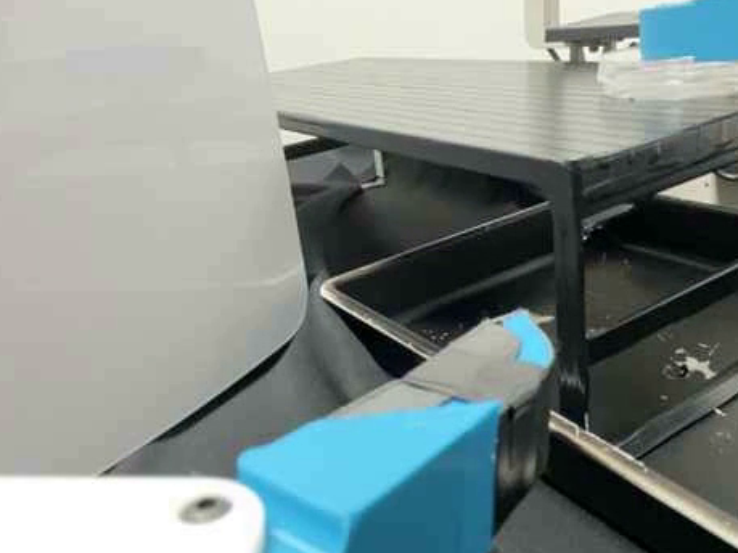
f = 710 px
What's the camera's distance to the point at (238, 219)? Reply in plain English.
The camera is separated from the point at (238, 219) by 430 mm.
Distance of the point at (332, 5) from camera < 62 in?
yes
